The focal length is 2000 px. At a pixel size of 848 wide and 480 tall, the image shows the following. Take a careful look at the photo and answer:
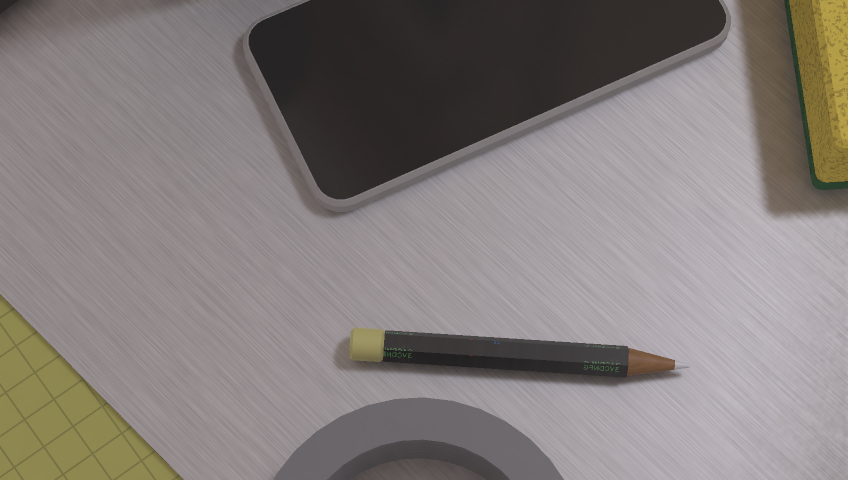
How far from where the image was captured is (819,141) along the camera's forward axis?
66.2 centimetres

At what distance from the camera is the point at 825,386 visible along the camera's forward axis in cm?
65.4

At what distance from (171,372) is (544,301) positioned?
0.409ft

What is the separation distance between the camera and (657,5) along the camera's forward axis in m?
0.691

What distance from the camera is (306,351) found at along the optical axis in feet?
2.152

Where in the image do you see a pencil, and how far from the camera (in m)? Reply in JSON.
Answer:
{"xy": [504, 353], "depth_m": 0.646}

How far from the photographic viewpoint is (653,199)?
67.6 cm

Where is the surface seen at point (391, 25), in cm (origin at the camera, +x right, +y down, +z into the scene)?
(-1.1, -7.4, 68.8)

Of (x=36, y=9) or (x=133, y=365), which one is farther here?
(x=36, y=9)

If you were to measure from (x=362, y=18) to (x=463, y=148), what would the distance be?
0.059 m

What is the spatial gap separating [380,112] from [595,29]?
0.080 m

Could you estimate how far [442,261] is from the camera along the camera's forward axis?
667mm

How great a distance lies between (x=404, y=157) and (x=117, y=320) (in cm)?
10.9

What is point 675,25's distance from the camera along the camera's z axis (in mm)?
689

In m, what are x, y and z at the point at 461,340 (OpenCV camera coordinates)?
(0.012, 0.032, 0.647)

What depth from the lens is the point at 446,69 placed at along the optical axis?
68.2cm

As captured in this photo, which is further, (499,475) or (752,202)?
(752,202)
